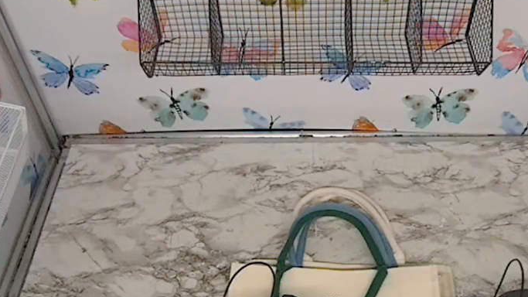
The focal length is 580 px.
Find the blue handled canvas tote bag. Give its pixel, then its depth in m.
(302, 239), 1.036 m
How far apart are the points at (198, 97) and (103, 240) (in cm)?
35.2
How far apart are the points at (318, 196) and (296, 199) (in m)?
0.043
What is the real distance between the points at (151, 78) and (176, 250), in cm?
30.9
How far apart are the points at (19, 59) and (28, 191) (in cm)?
27.1
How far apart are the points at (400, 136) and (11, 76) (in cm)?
78.7
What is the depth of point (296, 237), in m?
1.024
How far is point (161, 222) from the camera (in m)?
1.106
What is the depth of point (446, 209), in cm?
112.8
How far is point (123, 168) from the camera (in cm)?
119.3
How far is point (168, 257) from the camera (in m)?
1.049
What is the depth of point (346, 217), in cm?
107.0
